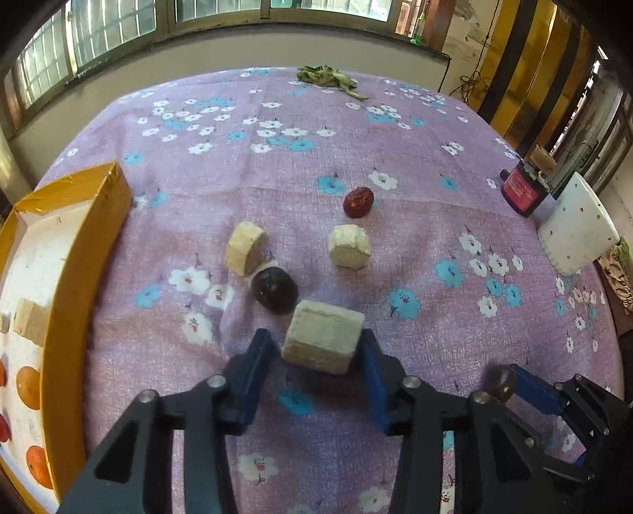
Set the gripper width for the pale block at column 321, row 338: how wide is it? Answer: about 3.0 centimeters
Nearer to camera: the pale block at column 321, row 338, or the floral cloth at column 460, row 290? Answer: the pale block
